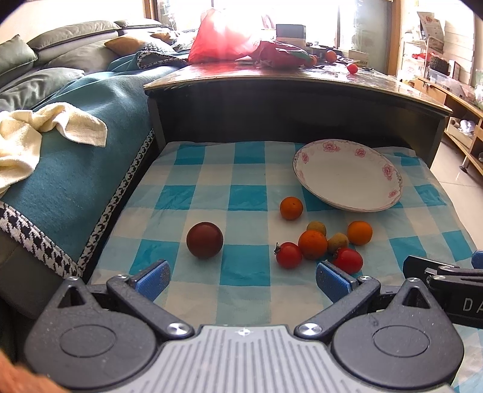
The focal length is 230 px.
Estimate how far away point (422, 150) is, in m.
0.385
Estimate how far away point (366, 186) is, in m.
0.325
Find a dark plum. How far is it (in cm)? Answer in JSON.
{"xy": [204, 240], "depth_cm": 24.2}
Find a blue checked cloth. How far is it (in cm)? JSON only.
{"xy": [241, 281], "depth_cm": 23.8}
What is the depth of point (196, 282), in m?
0.238
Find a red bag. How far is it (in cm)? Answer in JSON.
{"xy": [223, 36], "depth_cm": 53.7}
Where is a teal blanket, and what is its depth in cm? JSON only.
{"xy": [78, 169], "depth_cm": 22.5}
